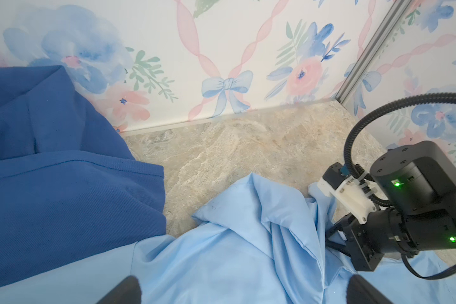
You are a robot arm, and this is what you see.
Ignoring left-right and up-down, how far ahead of the fingers along the gripper's pointing direction is the royal-blue cloth at (53, 197)?
Roughly 0.155 m
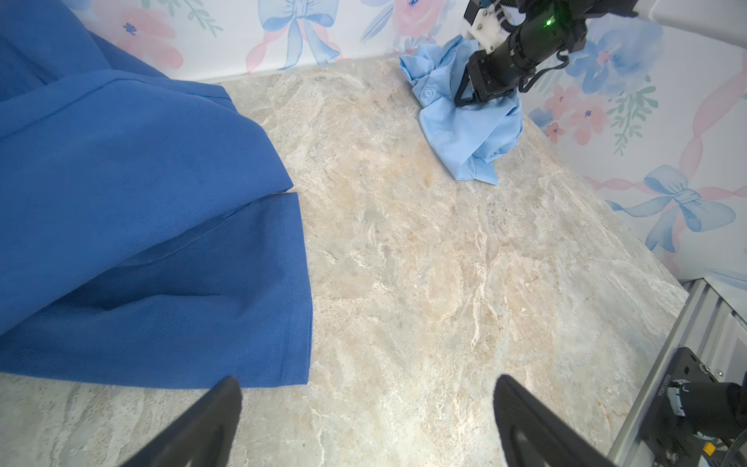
Ignoring left-right and up-down, how far ahead of the fingers along the gripper's pointing direction is the royal-blue cloth at (154, 273)?
Roughly 0.173 m
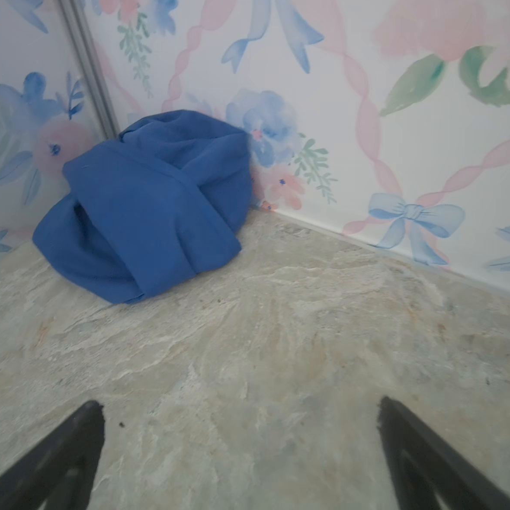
Ignoring left-right and up-down, how far ahead of the fingers along the gripper's pointing direction is the royal-blue cloth at (145, 224)?
Roughly 0.371 m
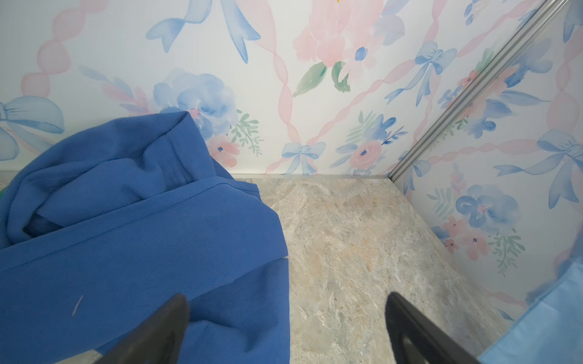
Ignoring left-right and up-down, how far ahead of the fingers along the gripper's pointing direction is the royal-blue cloth at (130, 224)?
Roughly 0.163 m
